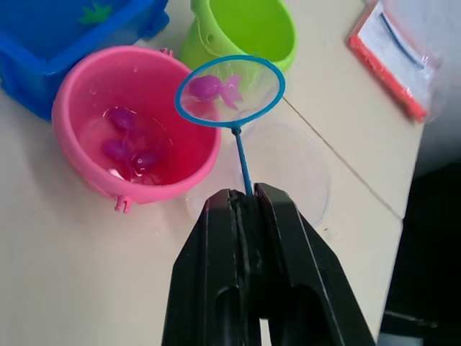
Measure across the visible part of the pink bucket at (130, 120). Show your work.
Actual size ≈ 10.8 cm
Opposite edges: (95, 52), (171, 198)
Size in pixels = √((171 − 95)² + (198 − 52)²) = 165 px
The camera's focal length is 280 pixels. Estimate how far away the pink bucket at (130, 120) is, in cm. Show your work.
Depth = focal length × actual size / size in pixels = 280 × 10.8 / 165 = 18.3 cm
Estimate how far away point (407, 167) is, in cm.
49.0
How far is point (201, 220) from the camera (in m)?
0.072
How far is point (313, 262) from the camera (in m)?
0.060
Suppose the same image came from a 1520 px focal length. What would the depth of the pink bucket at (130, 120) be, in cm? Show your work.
Depth = focal length × actual size / size in pixels = 1520 × 10.8 / 165 = 99.5 cm
